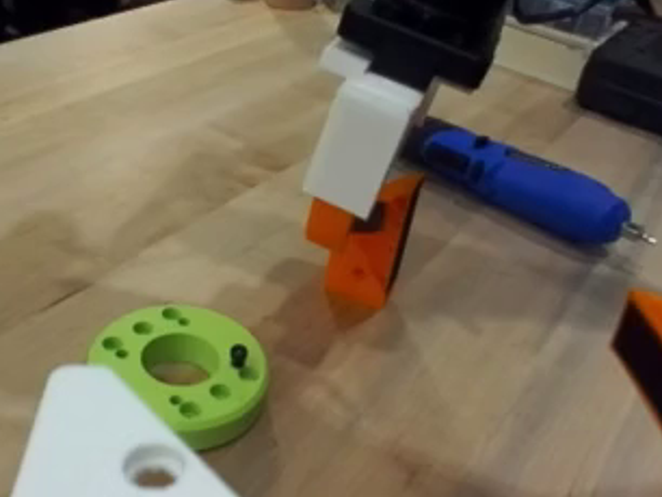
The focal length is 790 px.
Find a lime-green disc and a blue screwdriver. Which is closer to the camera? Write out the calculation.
Lime-green disc: at (176, 340), depth ≈ 39.7 cm
Blue screwdriver: at (522, 182), depth ≈ 56.5 cm
Comparison: 39.7 < 56.5
Answer: lime-green disc
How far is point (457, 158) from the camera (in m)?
0.591
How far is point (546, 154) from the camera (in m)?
0.689
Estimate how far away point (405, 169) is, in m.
0.627
